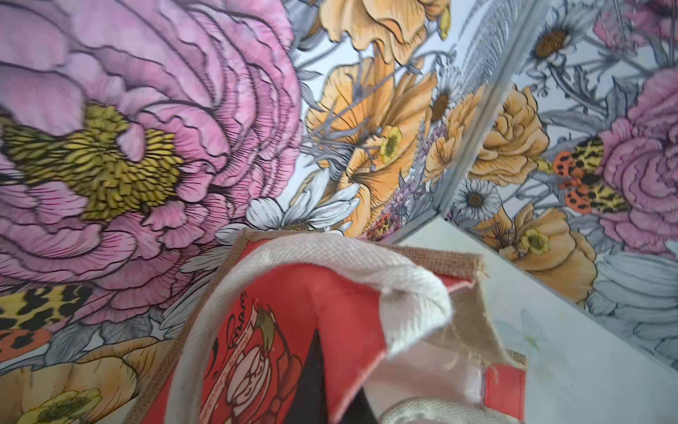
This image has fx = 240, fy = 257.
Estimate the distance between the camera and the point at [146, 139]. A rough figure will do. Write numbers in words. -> nineteen centimetres
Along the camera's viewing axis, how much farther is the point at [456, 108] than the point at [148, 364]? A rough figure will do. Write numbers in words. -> twenty-two centimetres
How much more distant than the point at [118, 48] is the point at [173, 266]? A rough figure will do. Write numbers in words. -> eleven centimetres
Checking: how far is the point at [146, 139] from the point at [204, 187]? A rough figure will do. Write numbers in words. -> six centimetres
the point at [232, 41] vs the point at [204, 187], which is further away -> the point at [204, 187]
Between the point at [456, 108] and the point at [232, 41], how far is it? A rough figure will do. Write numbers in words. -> forty-nine centimetres
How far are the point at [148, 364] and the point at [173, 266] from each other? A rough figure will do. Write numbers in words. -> fifteen centimetres
